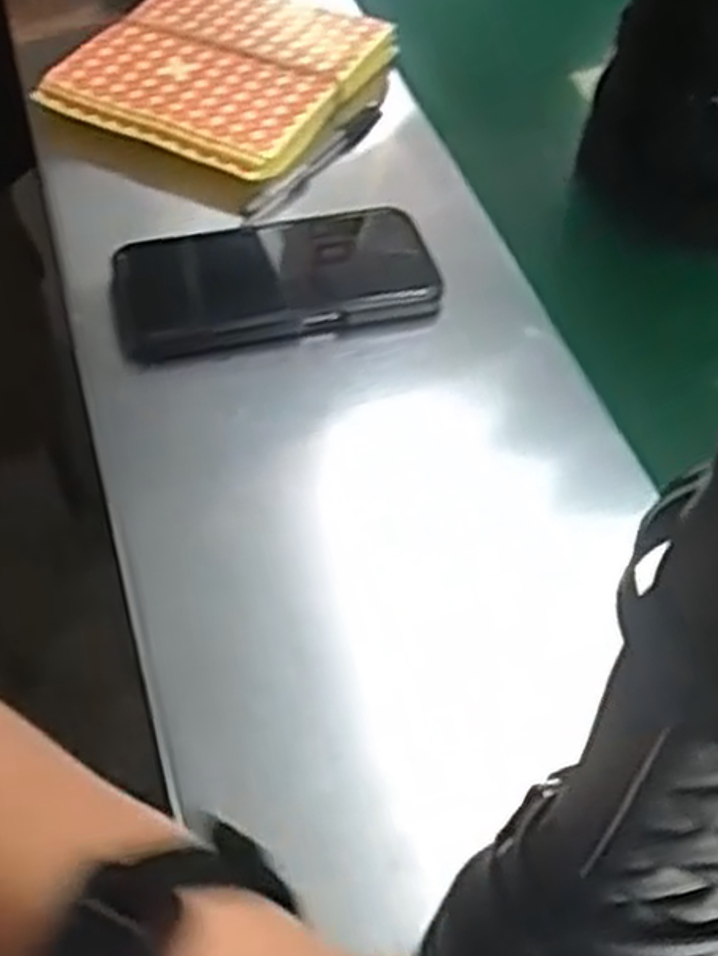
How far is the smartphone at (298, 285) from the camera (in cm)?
61.2
